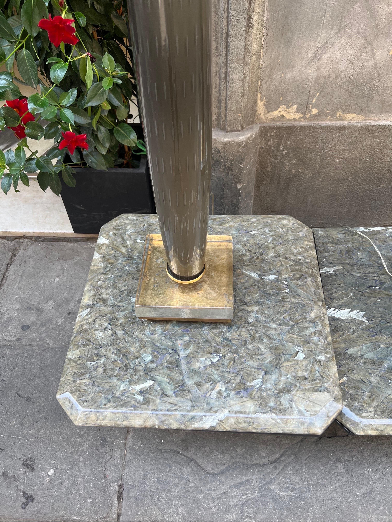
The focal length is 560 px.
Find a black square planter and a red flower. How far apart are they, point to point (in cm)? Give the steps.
Black square planter: pixel (106, 196), depth ≈ 156.0 cm
Red flower: pixel (59, 30), depth ≈ 107.3 cm
Difference across the image ≈ 25.9 cm
Depth difference = 156.0 - 107.3 = 48.7 cm
Total distance = √(difference across the image² + depth difference²) = √(25.9² + 48.7²) = 55.2 cm
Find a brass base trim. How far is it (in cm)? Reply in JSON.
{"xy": [186, 293], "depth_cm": 116.1}
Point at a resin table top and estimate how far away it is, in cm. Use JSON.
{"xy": [207, 356], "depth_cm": 112.8}
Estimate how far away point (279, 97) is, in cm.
146.6
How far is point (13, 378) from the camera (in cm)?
138.1
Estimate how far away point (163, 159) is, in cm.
92.1
